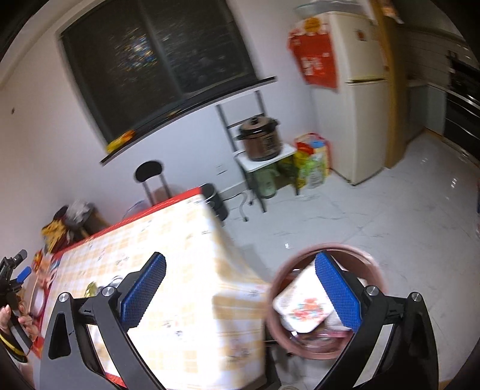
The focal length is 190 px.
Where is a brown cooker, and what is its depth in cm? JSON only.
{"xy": [261, 139], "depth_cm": 112.6}
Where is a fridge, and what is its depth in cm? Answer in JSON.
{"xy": [356, 98], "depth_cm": 87.8}
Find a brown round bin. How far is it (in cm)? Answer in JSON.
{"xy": [279, 300], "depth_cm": 33.7}
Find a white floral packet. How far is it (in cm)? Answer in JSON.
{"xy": [303, 308], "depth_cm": 32.3}
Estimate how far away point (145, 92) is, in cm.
113.7
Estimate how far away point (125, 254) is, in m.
0.539
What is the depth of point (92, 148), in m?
1.100
